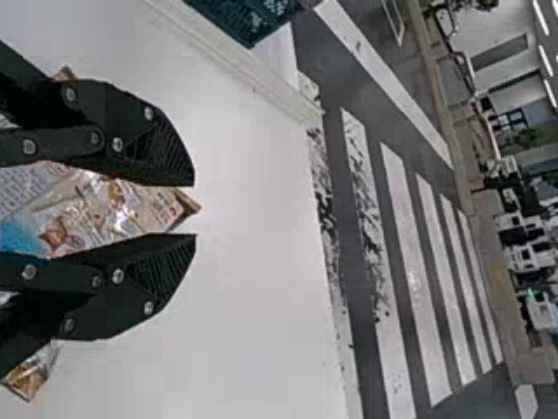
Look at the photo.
Prompt: How far is the spot at (515, 58) from me, looking through this camera?
A: 18.8 m
B: 8.8 m
C: 12.8 m
Response: C

Prompt: The spot at (400, 116) and the spot at (372, 376): which of them is farther from the lens?
A: the spot at (400, 116)
B: the spot at (372, 376)
Response: A

Prompt: Estimate how far from the lens the spot at (407, 346) is.
A: 2.6 m
B: 1.8 m
C: 3.9 m
Response: A

Prompt: Straight-line distance, the spot at (459, 372) to the spot at (372, 376)?
A: 1.8 m
B: 3.9 m
Response: A

